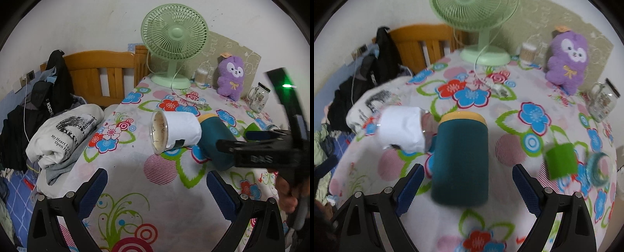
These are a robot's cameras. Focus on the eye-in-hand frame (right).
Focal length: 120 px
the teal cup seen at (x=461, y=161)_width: 64 mm.
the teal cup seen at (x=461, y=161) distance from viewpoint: 117 mm.
